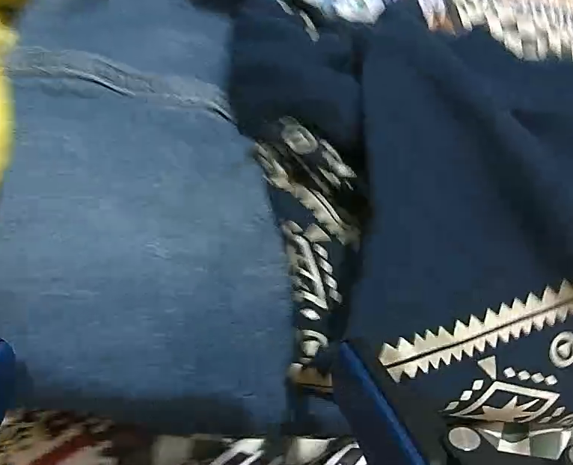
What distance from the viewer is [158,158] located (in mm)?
173

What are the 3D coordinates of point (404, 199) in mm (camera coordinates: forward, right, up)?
(164, 43, 12)

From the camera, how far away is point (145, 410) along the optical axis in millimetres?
141

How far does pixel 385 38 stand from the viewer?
0.194 m

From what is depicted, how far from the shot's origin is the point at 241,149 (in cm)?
19.9

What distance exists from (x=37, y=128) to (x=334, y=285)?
12.6 centimetres

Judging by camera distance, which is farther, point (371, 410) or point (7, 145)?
point (7, 145)

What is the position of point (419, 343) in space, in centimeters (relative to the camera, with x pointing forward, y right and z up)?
(14.6, 4.5, -3.6)

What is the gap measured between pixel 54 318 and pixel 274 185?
0.103 m

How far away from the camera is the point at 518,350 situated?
0.139m

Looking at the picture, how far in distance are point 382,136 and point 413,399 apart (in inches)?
4.44

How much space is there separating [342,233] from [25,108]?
5.20 inches

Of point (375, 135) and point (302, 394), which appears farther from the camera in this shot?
point (375, 135)

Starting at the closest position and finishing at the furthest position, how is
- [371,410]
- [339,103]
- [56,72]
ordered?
[371,410], [56,72], [339,103]

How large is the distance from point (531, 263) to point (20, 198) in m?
0.180

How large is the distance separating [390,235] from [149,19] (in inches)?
6.18

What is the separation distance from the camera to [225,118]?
206mm

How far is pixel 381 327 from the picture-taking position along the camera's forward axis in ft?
0.493

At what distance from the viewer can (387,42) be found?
0.629ft

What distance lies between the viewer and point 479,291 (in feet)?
0.478

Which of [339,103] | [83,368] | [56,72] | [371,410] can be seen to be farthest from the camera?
[339,103]

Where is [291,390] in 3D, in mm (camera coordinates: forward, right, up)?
(152, 3, -54)

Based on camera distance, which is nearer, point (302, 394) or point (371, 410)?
point (371, 410)
